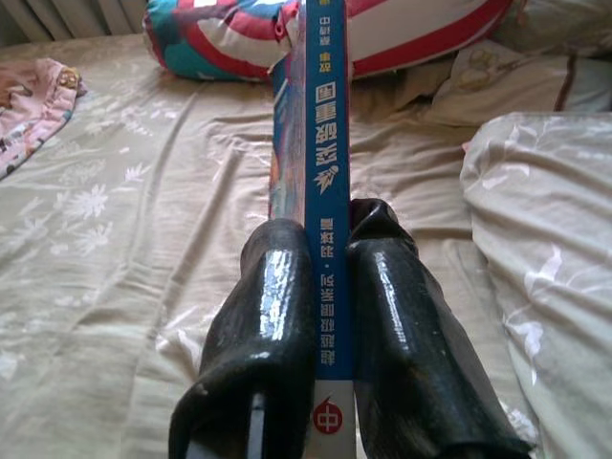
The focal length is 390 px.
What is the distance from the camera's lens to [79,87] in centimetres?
105.6

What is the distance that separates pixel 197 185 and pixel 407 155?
0.38m

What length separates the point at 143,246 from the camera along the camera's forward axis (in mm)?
596

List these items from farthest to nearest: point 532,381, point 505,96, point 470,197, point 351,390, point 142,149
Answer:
point 142,149 → point 505,96 → point 470,197 → point 532,381 → point 351,390

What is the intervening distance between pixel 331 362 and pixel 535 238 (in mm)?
409

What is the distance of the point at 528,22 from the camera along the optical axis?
67.6cm

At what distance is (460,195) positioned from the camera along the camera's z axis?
1.944ft

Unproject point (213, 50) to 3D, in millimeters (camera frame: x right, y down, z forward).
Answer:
(-215, -425, 920)

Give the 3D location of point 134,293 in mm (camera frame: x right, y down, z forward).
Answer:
(-232, 92, 527)

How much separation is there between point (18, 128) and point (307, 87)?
1.06m

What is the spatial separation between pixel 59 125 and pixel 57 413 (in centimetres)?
75.3

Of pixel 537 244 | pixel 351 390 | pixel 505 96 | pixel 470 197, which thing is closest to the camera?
pixel 351 390

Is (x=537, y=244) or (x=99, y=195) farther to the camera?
(x=99, y=195)

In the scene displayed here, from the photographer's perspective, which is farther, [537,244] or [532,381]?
[537,244]

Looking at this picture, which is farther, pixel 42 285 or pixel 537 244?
pixel 42 285

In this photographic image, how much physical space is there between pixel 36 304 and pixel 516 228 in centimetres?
63.5

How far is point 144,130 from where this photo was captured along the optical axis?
0.87 metres

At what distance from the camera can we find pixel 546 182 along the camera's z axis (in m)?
0.44

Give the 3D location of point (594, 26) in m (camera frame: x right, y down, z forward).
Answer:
(0.510, -0.349, 0.664)

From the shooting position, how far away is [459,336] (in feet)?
0.21

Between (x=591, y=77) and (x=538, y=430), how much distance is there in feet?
2.14

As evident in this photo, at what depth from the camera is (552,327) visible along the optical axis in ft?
1.12

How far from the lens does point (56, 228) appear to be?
25.97 inches
